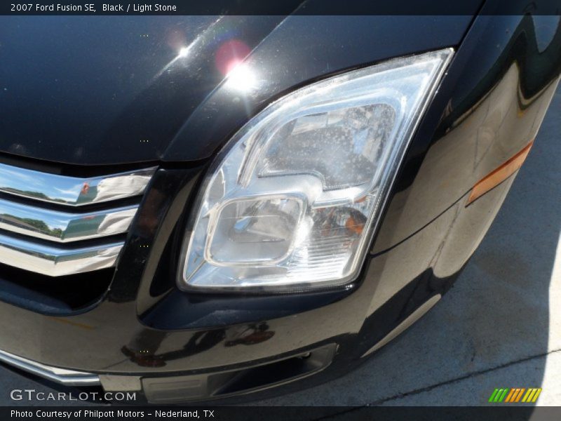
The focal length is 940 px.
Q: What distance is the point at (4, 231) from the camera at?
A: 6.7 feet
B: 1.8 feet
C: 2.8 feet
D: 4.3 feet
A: D
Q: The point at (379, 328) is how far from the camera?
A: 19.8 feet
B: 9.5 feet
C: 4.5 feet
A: C
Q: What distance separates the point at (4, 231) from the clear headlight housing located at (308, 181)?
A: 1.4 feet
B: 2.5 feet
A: A
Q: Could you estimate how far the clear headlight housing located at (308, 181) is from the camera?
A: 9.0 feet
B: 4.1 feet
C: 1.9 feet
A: B
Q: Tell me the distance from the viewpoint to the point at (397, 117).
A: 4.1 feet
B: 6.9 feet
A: A
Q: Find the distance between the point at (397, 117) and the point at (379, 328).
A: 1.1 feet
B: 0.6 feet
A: A
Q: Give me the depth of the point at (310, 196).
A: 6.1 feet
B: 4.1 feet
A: B
